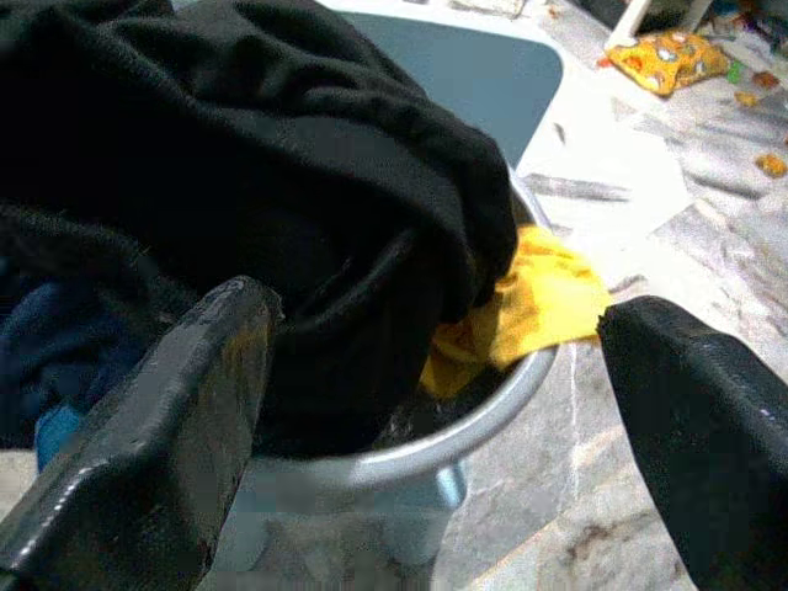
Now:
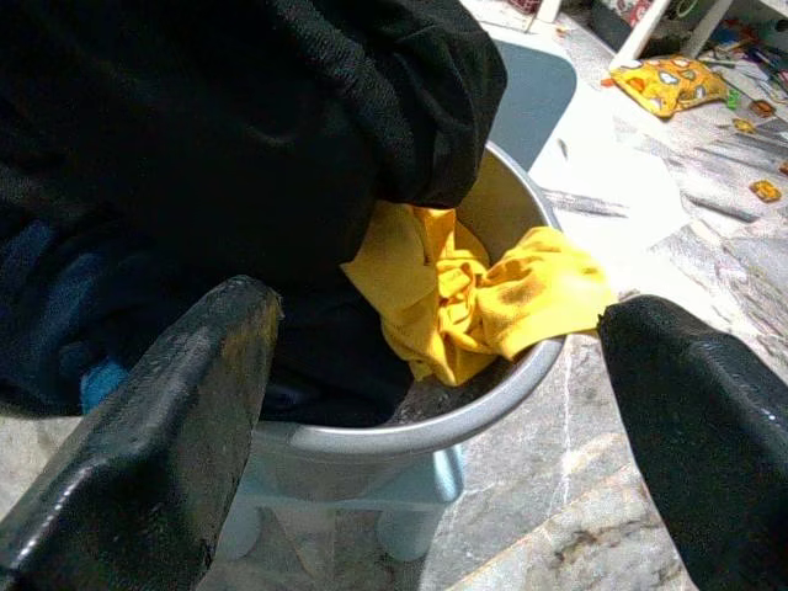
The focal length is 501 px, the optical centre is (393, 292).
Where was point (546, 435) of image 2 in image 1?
[553, 429]
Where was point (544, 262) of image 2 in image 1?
[534, 266]
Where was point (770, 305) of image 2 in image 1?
[780, 284]
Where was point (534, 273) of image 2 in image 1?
[523, 278]
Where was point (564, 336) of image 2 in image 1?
[556, 346]
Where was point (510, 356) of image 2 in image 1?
[502, 368]
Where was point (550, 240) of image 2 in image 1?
[540, 241]
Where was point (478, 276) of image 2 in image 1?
hidden
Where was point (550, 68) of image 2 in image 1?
[534, 57]
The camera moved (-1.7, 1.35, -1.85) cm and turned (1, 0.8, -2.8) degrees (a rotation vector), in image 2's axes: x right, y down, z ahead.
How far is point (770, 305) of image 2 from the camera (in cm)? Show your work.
Match in image 1: (780, 284)
Lens distortion: small
Without the rotation = (780, 284) rotated by (-1, -0.8, 2.8) degrees = (769, 311)
Parallax in y = 311 - 305 = 6 px, too small to triangulate
Depth ≈ 122.6 cm
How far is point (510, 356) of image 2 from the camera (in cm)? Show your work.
Match in image 1: (502, 368)
Lens distortion: small
Without the rotation = (502, 368) rotated by (-1, -0.8, 2.8) degrees = (491, 382)
Parallax in y = 382 - 356 = 26 px
Pixels from centre = 382 - 292 = 90 px
Depth = (focal length · move down - pixels from centre · move ahead) / parallax = (501 · 1.35 - 90 · (-1.85)) / 26 = (676.35 - (-166.5)) / 26 = 842.85 / 26 = 32.4 cm
